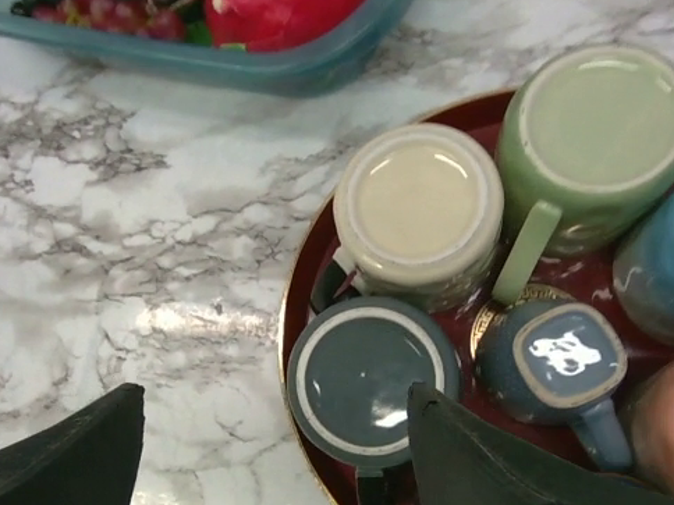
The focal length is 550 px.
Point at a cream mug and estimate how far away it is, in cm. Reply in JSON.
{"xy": [418, 203], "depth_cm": 26.7}
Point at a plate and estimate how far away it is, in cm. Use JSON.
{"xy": [573, 278], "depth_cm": 32.3}
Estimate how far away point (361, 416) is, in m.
0.260
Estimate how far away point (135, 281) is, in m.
0.405
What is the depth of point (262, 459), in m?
0.364
